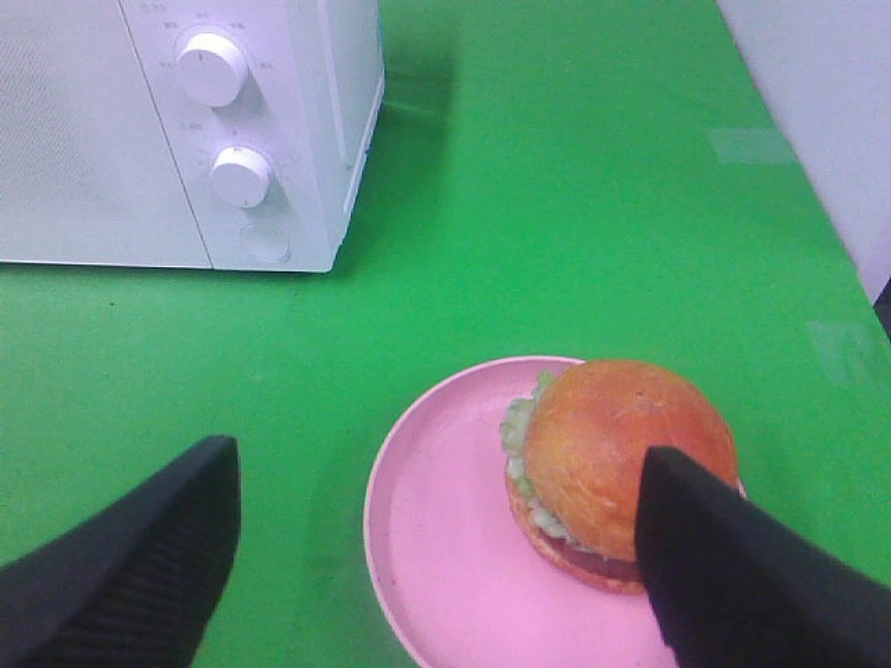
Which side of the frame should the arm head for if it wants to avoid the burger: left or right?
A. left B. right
A. left
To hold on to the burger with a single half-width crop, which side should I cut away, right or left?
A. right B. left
B. left
